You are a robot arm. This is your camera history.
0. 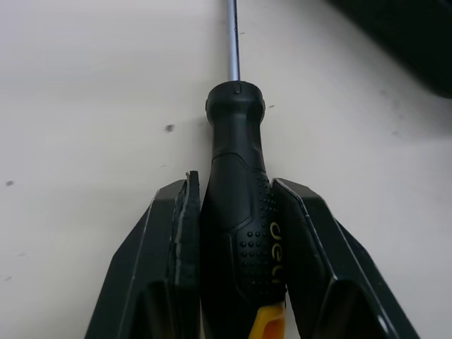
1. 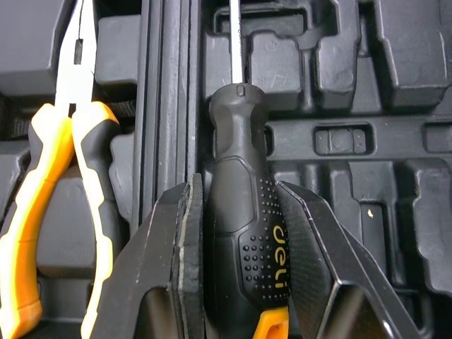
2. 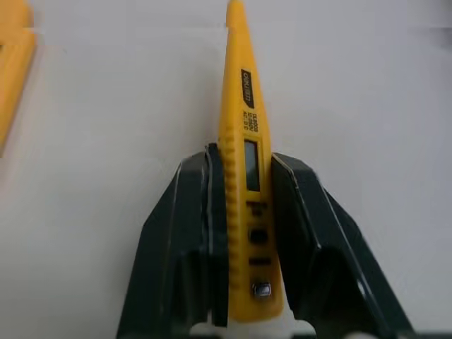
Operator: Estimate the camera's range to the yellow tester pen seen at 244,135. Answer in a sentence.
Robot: Along the camera's viewing axis, the yellow tester pen seen at 244,135 is 3.4 in out.
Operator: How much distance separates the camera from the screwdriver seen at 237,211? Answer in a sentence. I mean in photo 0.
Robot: The camera is separated from the screwdriver seen at 237,211 by 3.1 in.
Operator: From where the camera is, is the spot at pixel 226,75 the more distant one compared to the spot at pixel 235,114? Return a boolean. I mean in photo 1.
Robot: True
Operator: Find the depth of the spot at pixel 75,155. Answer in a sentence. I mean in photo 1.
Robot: The camera is separated from the spot at pixel 75,155 by 4.8 in.
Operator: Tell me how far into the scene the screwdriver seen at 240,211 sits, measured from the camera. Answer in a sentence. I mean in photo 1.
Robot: The depth of the screwdriver seen at 240,211 is 3.1 in.
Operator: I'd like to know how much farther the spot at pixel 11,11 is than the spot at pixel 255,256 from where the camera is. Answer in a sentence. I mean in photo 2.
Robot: The depth of the spot at pixel 11,11 minus the depth of the spot at pixel 255,256 comes out to 2.7 in.
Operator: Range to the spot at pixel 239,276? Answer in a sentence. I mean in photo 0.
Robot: The spot at pixel 239,276 lies at roughly 2.7 in from the camera.
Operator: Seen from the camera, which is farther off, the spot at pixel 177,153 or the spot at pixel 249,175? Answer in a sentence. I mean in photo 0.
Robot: Of the spot at pixel 177,153 and the spot at pixel 249,175, the more distant from the viewpoint is the spot at pixel 177,153.
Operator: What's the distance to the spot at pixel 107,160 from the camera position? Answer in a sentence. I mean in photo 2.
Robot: The camera is separated from the spot at pixel 107,160 by 4.3 in.
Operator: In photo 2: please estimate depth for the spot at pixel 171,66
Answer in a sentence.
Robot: The image puts the spot at pixel 171,66 at a depth of 5.2 in.
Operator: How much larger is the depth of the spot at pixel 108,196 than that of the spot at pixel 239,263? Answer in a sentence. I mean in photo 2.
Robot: Compared with the spot at pixel 239,263, the spot at pixel 108,196 is farther from the lens by 1.2 in.
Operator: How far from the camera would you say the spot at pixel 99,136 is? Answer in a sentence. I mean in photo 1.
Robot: In camera coordinates, the spot at pixel 99,136 has a depth of 4.4 in.
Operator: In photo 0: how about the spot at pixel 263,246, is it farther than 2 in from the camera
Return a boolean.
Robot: True
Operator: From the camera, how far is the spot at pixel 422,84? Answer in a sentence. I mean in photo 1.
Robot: Looking through the camera, the spot at pixel 422,84 is about 4.1 in away.
